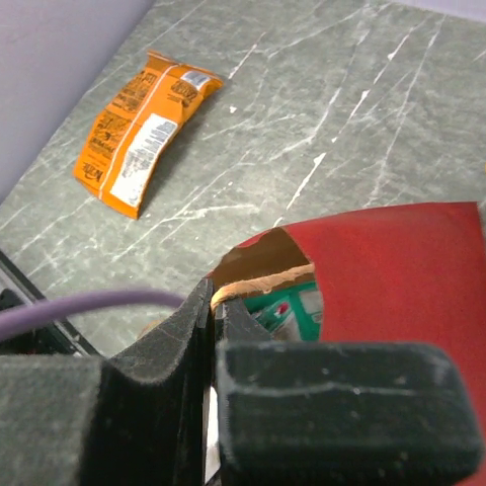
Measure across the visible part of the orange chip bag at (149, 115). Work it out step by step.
Actual size ≈ 26.7 cm
Opposite edges: (97, 197), (183, 64)
Size in pixels = sqrt((183 - 97)^2 + (197 - 64)^2) = 158 px
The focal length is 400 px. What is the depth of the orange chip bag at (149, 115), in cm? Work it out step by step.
Distance from the camera = focal length * actual size / size in pixels = 400 * 26.7 / 158 = 67.6 cm
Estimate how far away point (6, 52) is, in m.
0.680
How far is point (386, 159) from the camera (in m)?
0.538
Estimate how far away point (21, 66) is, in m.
0.709
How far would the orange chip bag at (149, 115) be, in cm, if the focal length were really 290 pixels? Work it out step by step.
Distance from the camera = focal length * actual size / size in pixels = 290 * 26.7 / 158 = 49.0 cm
